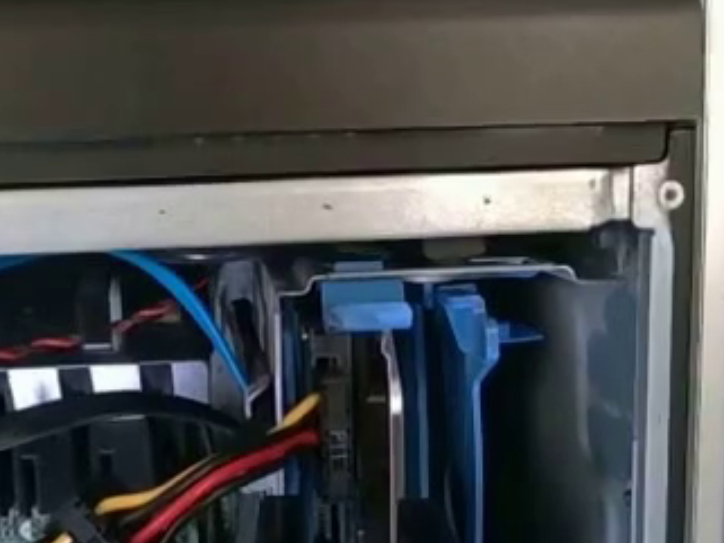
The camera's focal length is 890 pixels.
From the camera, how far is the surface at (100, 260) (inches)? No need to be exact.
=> 8 in
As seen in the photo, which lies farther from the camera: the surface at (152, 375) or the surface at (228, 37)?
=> The surface at (152, 375)
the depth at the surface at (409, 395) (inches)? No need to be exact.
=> 8 in
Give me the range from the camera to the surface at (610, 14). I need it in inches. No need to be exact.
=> 6 in
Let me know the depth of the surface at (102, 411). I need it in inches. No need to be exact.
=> 8 in
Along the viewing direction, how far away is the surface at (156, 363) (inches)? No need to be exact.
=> 9 in
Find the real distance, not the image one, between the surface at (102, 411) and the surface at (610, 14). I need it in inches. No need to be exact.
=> 6 in
